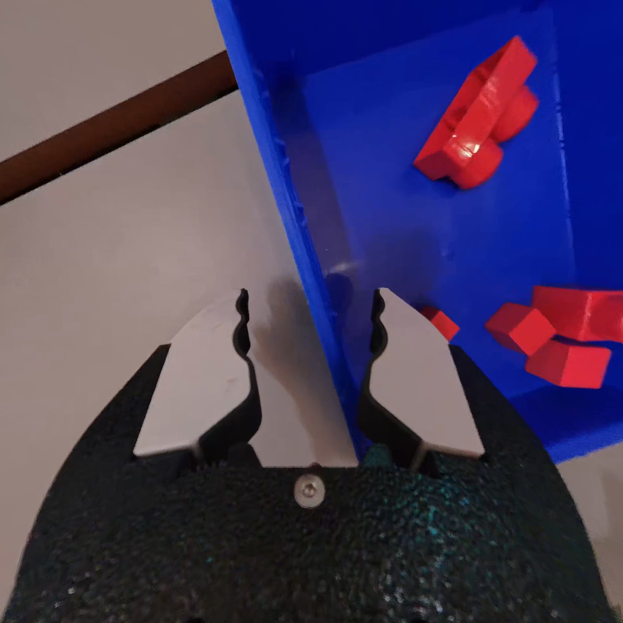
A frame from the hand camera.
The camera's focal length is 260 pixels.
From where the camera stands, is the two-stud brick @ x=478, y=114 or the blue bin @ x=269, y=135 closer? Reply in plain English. Checking the two-stud brick @ x=478, y=114 against the blue bin @ x=269, y=135, the one with less depth is the blue bin.
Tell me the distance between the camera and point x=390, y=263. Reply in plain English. The camera is separated from point x=390, y=263 by 18.6 cm.
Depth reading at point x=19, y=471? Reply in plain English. The depth at point x=19, y=471 is 19.7 cm.
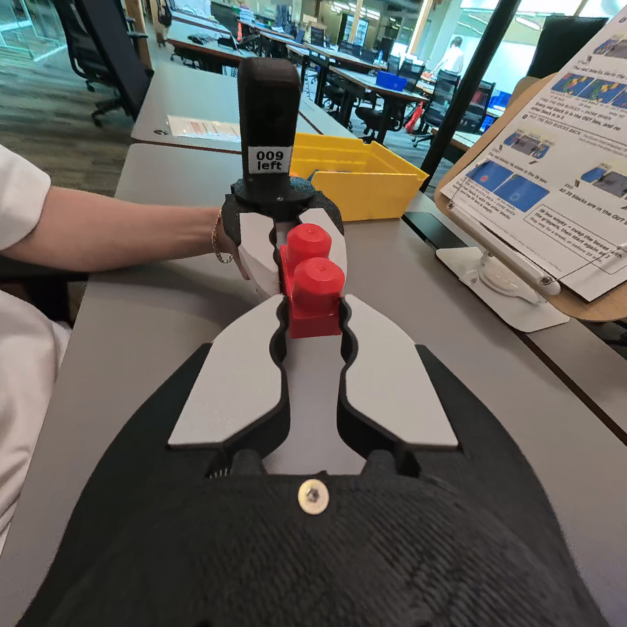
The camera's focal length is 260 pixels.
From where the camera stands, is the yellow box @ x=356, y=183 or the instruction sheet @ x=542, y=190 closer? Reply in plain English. Checking the yellow box @ x=356, y=183 against the instruction sheet @ x=542, y=190, the one with less depth is the instruction sheet.
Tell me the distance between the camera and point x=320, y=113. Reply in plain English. The camera is separated from point x=320, y=113 by 125.5 cm.
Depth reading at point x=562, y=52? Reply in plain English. The depth at point x=562, y=52 is 127.5 cm.
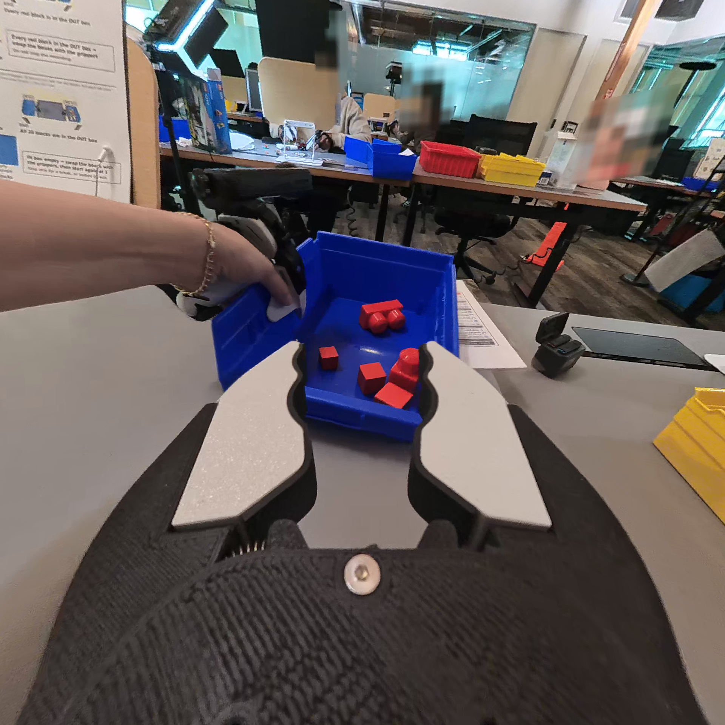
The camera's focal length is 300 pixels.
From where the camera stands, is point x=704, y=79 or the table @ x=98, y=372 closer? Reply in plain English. Checking point x=704, y=79 against the table @ x=98, y=372, the one with less depth is the table @ x=98, y=372.
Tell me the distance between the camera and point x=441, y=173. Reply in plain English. The camera is separated from point x=441, y=173 by 158.1 cm.
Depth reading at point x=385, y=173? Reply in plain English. The depth at point x=385, y=173 is 144.8 cm.
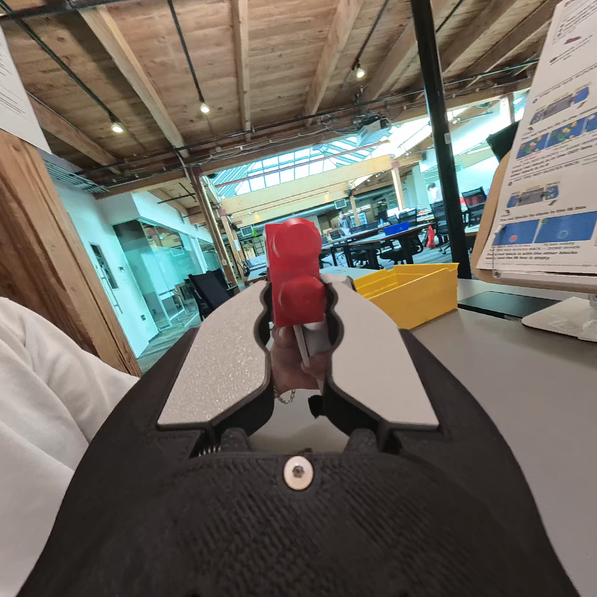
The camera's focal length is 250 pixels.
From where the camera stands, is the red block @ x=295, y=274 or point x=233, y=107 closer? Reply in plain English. Checking the red block @ x=295, y=274 against point x=233, y=107, the one with less depth is the red block @ x=295, y=274.
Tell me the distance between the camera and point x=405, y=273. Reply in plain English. The camera is separated from point x=405, y=273 by 70.2 cm.
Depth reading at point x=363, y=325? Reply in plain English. The depth at point x=363, y=325 is 9.5 cm.
